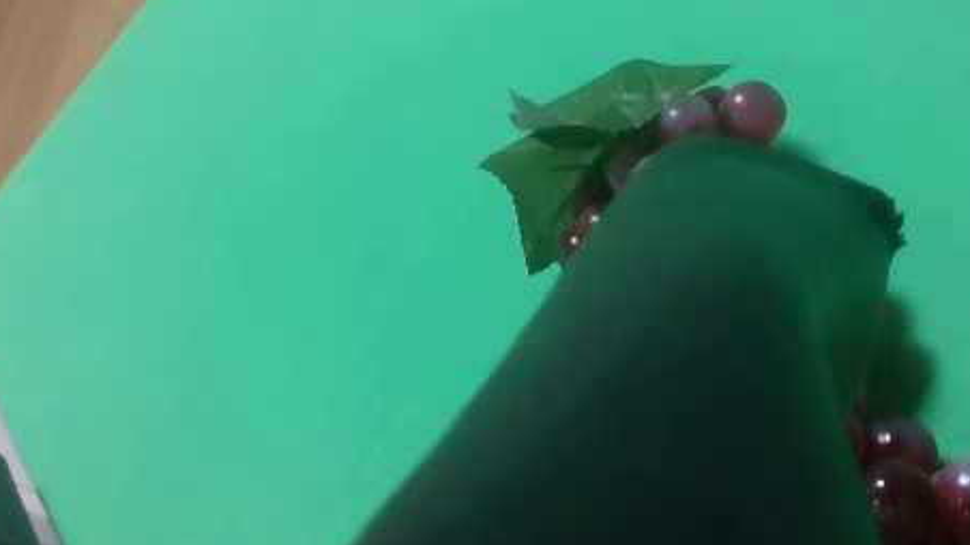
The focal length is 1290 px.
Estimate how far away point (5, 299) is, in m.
0.636
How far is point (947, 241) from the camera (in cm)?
35.4
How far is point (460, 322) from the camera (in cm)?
44.8
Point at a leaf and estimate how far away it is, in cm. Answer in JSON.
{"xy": [627, 95], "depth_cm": 38.2}
